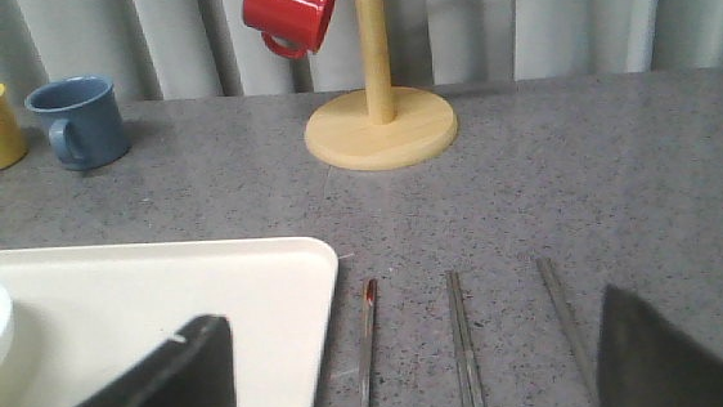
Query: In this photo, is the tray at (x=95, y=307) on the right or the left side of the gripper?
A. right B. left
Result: B
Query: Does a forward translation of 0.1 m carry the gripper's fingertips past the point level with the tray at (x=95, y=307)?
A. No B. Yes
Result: A
